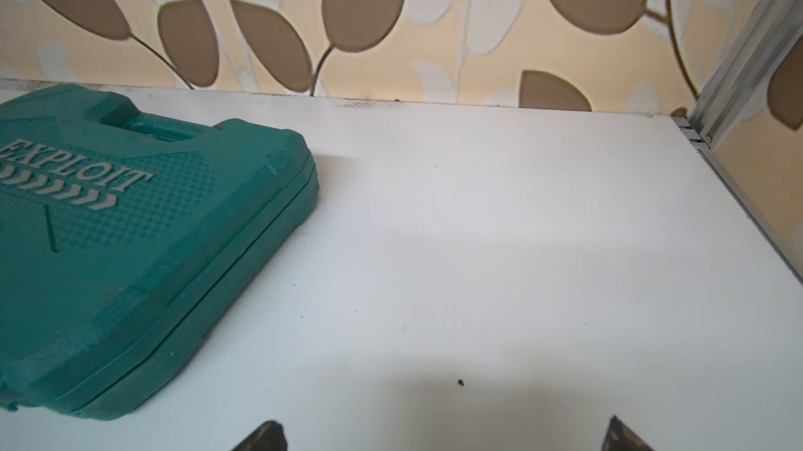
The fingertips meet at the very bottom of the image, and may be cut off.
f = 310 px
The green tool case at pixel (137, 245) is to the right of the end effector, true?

no

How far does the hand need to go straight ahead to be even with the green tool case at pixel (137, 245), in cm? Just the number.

8.3

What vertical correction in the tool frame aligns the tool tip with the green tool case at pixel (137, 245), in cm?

2.6 up

